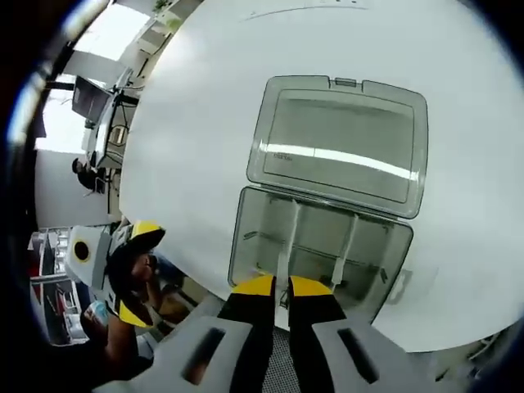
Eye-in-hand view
Query: Depth to the white table @ x=187, y=122, please.
A) 10.7 in
B) 5.4 in
Result: A) 10.7 in
Query: Which object, the spot at x=366, y=221 or the spot at x=392, y=120, has more distance to the camera?
A) the spot at x=392, y=120
B) the spot at x=366, y=221
Result: B) the spot at x=366, y=221
Query: Compute the depth of the spot at x=181, y=107 in camera coordinates.
A) 11.3 in
B) 5.6 in
C) 22.8 in
Result: A) 11.3 in
Query: how far apart the white table @ x=187, y=122 and the spot at x=181, y=107
A) 1.3 in
B) 0.4 in
C) 2.5 in
D) 0.7 in
Result: C) 2.5 in
